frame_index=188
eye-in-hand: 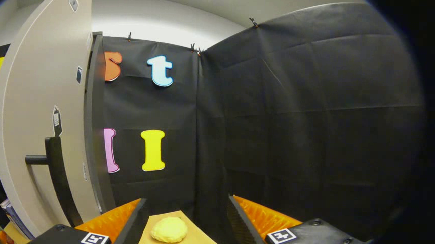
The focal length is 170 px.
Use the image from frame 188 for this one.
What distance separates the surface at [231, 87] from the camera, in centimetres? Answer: 100.1 centimetres
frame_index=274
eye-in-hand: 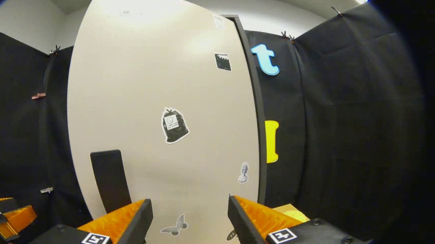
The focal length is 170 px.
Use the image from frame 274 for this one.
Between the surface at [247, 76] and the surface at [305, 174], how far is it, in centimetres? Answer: 113.8 centimetres
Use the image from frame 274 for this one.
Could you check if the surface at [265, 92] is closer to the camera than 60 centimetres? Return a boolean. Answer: false
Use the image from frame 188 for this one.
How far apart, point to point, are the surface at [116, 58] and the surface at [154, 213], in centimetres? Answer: 132.9 centimetres
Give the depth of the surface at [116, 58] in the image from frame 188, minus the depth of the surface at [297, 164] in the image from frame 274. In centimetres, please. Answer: -27.2 centimetres
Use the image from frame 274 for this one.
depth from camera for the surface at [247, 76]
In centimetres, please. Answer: 37.4 centimetres
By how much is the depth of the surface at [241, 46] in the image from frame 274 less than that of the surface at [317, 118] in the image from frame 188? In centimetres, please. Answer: 21.2 centimetres
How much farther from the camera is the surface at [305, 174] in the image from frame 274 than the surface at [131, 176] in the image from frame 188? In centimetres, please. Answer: 19.7 centimetres
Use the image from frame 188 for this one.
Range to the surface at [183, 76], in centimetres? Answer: 121.4 centimetres
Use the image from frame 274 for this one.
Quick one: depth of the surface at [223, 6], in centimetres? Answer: 111.4 centimetres
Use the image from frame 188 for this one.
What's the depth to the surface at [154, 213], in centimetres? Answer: 97.9 centimetres
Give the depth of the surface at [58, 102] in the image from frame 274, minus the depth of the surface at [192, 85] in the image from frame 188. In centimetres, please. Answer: -68.7 centimetres
